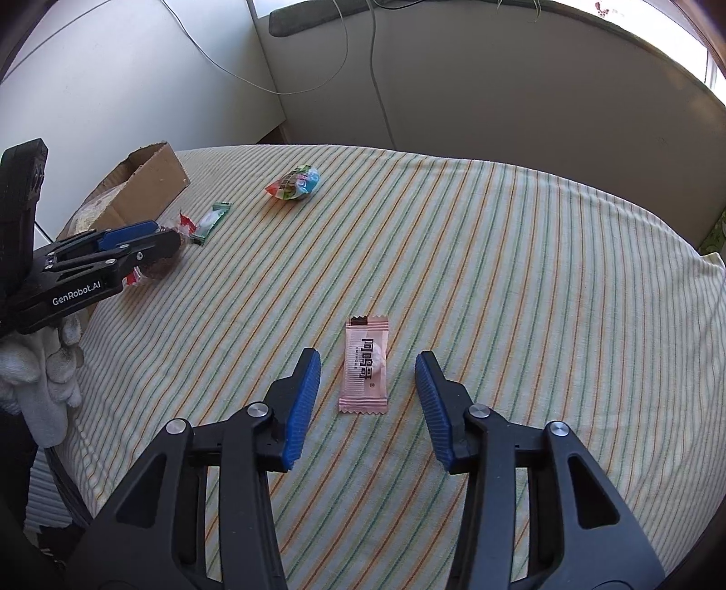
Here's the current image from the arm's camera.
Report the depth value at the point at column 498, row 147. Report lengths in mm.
465 mm
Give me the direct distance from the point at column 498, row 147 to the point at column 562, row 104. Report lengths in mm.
172 mm
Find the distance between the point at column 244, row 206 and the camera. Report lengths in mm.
221 mm
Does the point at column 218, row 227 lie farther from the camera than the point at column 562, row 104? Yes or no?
No
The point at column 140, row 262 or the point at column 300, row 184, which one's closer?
The point at column 140, row 262
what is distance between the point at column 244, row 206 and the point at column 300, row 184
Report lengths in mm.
61 mm
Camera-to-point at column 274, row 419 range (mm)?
75 mm
